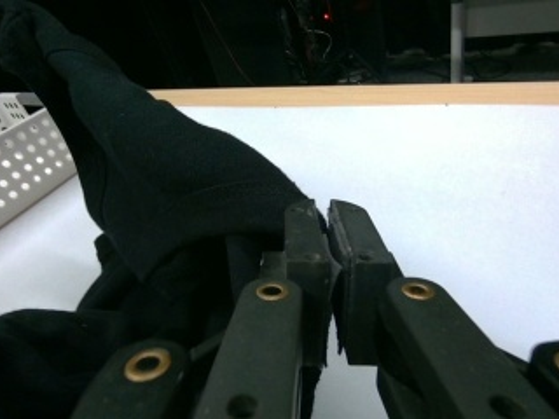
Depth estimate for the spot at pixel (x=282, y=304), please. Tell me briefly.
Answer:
0.067 m or so.
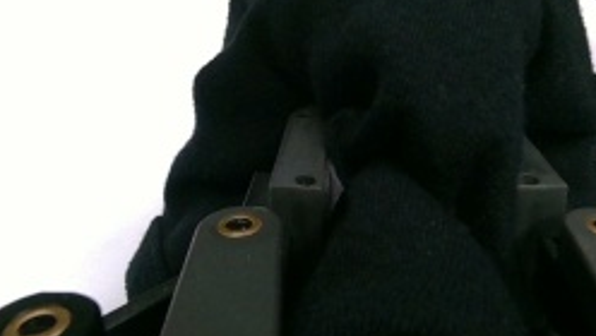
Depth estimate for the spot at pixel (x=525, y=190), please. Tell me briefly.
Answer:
0.077 m or so.
